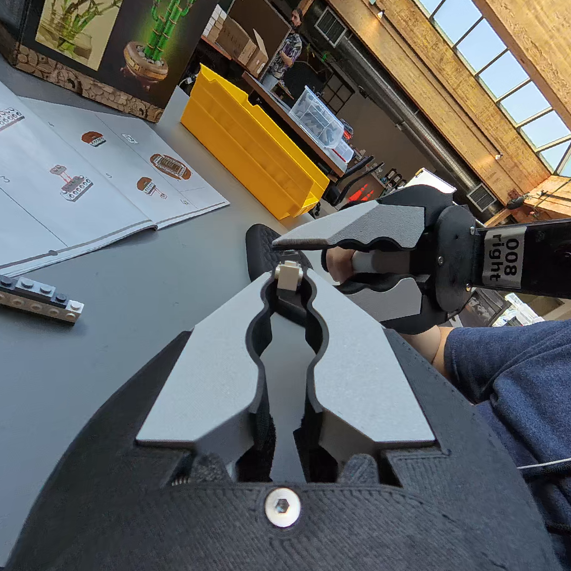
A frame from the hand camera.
<question>How far off is pixel (413, 218) from whoever took this picture, in centimeters?</question>
<answer>About 18.2 cm</answer>
<question>Along the camera's optical axis, how much farther is pixel (332, 120) than pixel (27, 261), in centimeters?</question>
<answer>About 181.0 cm</answer>
<question>What's the camera's distance to pixel (350, 261), in centimeters?</question>
<answer>About 24.1 cm</answer>
<question>How far into the scene is pixel (141, 236), counting from the camera, in centimeters?</question>
<answer>About 28.4 cm</answer>
<question>For this image, is the camera closer to pixel (142, 408) or not, when compared with pixel (420, 218)? Reply YES or NO.</question>
<answer>YES</answer>
<question>Compute the norm of the vector from pixel (350, 261) to pixel (141, 236). I need it in centimeters.</question>
<answer>About 19.3 cm</answer>
